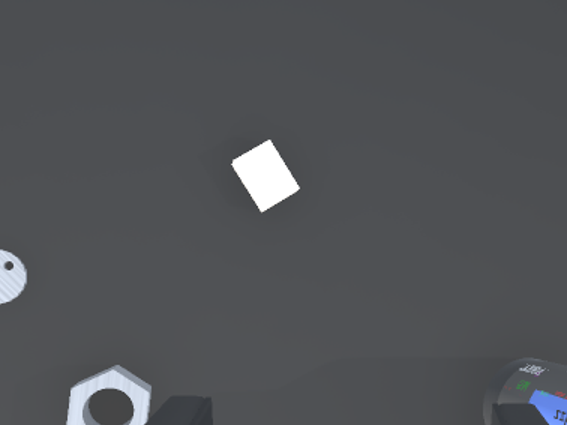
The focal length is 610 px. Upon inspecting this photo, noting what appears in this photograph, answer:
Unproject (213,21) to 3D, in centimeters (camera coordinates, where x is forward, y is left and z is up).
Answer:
(31.6, 3.2, 9.1)

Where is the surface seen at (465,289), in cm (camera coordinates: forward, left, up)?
(32.1, -9.9, -4.1)

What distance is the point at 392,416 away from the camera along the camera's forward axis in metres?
0.31

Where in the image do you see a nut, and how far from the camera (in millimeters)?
(83,415), 274 millimeters

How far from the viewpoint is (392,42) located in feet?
1.08

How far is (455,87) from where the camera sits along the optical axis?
0.33 meters

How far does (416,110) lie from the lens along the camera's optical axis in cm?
32.7

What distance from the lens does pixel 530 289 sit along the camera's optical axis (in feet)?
1.07

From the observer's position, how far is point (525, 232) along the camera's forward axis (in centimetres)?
32.9

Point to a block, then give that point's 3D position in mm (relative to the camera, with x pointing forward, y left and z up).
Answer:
(264,176), at (299, 8, 16)

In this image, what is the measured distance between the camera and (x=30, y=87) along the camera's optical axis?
0.987 ft

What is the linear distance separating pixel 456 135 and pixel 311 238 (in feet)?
0.32

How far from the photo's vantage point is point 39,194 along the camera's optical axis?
296 mm
